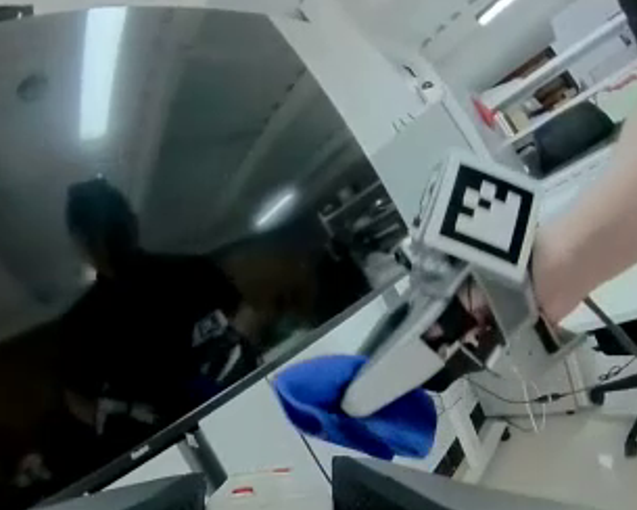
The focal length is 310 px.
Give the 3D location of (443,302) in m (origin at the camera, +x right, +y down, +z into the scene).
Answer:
(0.076, 0.027, 0.185)

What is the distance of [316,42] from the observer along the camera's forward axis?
203.6cm

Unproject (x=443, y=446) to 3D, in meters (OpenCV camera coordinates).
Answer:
(0.599, 0.838, 1.243)

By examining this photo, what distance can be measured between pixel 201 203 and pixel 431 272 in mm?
310

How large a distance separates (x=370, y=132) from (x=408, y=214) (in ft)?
2.024

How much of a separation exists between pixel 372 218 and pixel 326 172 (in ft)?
0.390

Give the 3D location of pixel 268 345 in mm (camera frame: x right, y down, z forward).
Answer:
(-62, 114, 379)

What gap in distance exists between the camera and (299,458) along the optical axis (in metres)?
0.868

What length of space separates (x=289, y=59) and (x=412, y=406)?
2.334 feet

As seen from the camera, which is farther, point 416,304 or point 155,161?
point 155,161

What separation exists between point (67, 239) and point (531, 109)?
16.501 feet

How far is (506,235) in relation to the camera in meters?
0.176

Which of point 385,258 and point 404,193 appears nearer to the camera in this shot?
point 385,258

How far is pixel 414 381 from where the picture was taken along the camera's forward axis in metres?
0.189

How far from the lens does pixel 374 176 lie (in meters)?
0.649

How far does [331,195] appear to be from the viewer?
55.1 cm

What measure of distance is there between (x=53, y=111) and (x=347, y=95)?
1878 mm

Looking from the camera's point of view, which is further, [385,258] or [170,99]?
[385,258]

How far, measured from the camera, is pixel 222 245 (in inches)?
15.64

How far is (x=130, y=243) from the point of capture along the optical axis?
328 millimetres

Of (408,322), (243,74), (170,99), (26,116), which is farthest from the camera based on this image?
(243,74)

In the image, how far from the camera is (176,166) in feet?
1.319

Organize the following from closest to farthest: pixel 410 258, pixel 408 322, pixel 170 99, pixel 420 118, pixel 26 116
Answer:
pixel 408 322 < pixel 410 258 < pixel 26 116 < pixel 170 99 < pixel 420 118
